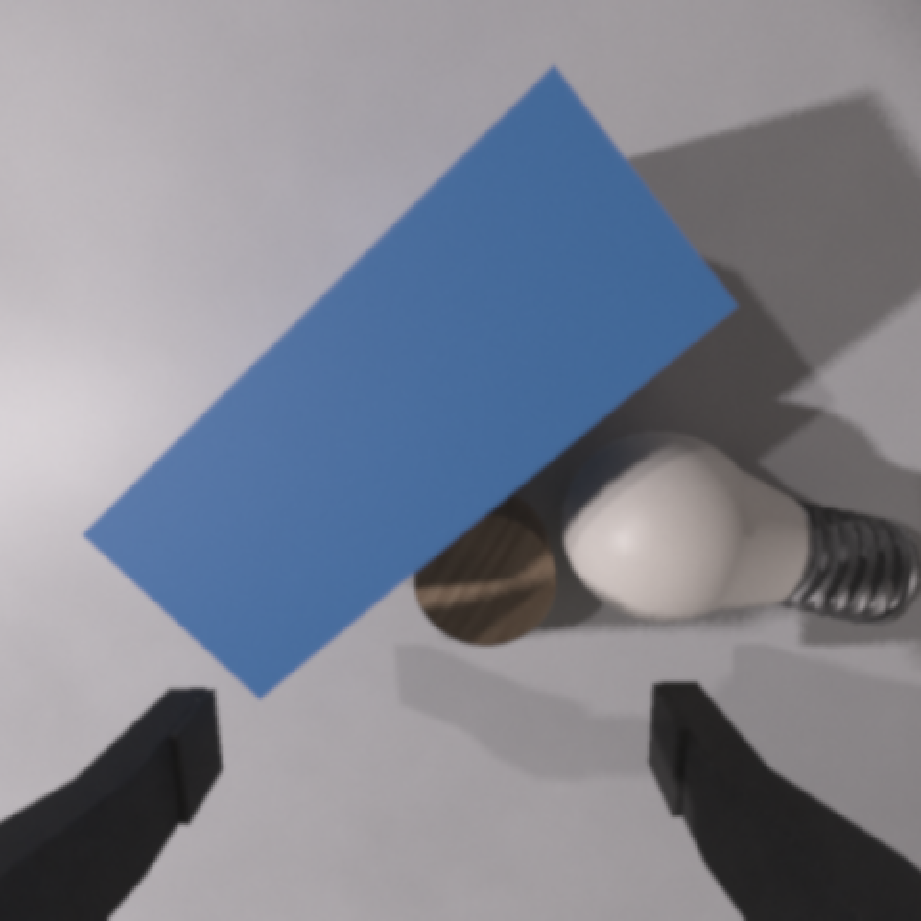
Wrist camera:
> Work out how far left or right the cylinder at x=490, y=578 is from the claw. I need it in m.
right: 0.012 m
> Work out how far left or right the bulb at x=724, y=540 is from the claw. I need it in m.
right: 0.057 m
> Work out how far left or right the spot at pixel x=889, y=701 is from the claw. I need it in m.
right: 0.131 m
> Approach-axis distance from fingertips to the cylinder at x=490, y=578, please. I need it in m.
0.020 m
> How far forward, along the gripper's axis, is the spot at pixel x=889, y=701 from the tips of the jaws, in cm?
3.9 cm
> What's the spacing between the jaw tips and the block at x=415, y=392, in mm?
75 mm
